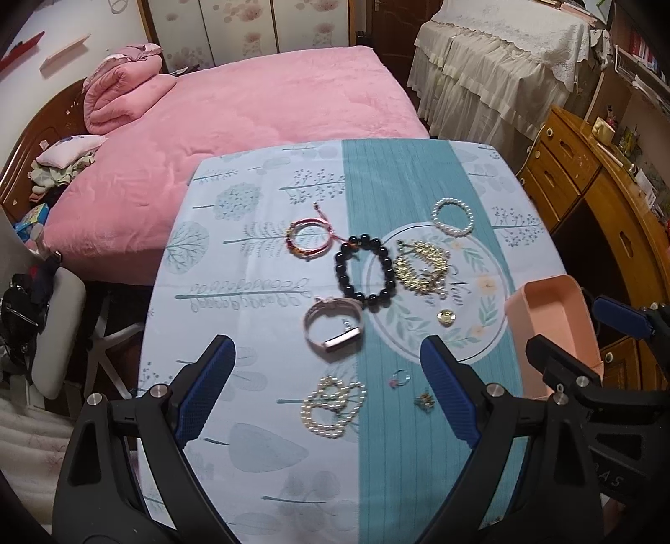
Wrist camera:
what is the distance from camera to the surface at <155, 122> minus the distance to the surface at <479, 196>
57.9 cm
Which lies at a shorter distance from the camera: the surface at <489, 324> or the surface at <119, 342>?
the surface at <489, 324>
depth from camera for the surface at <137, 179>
68.9 cm
